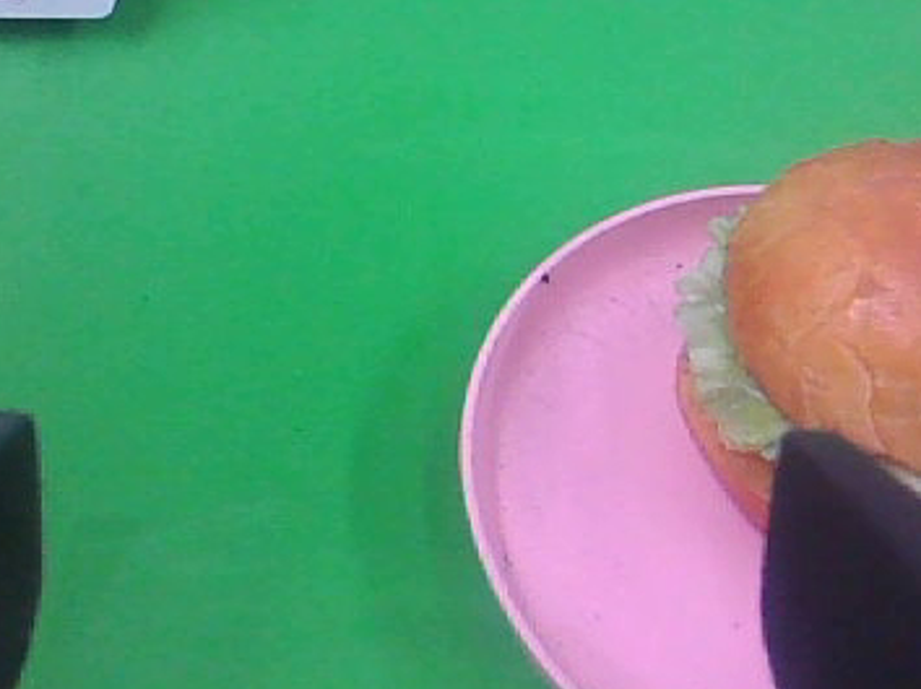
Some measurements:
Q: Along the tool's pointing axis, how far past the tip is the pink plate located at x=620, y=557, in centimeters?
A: 20.7
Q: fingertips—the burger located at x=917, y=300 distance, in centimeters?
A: 23.2
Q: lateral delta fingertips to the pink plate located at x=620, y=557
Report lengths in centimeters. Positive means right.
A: 6.2
